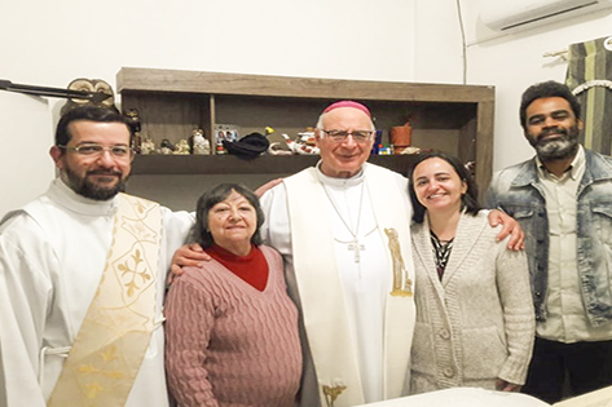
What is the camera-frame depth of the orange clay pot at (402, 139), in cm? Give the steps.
Edge pixels: (400, 125), (400, 153)
Real size across the view ~ 18.0 cm
Size in pixels = 153 - 125 = 28 px
Focal length ~ 550 px
Distance from the camera = focal length * real size / size in pixels = 550 * 18.0 / 28 = 353.6 cm
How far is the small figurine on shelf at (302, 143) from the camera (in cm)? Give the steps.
Edge pixels: (282, 136), (315, 136)
Real size across the view ~ 20.2 cm
Size in pixels = 315 - 282 = 33 px
Distance from the camera = focal length * real size / size in pixels = 550 * 20.2 / 33 = 336.7 cm
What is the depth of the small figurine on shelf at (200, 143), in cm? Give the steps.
Edge pixels: (200, 128), (200, 154)
Real size across the view ~ 14.1 cm
Size in pixels = 154 - 128 = 26 px
Distance from the camera = focal length * real size / size in pixels = 550 * 14.1 / 26 = 298.3 cm
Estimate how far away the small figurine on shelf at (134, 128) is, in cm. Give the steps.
Edge pixels: (130, 108), (141, 152)
Real size across the view ~ 23.8 cm
Size in pixels = sqrt((141 - 130)**2 + (152 - 108)**2) = 45 px
Distance from the camera = focal length * real size / size in pixels = 550 * 23.8 / 45 = 290.9 cm
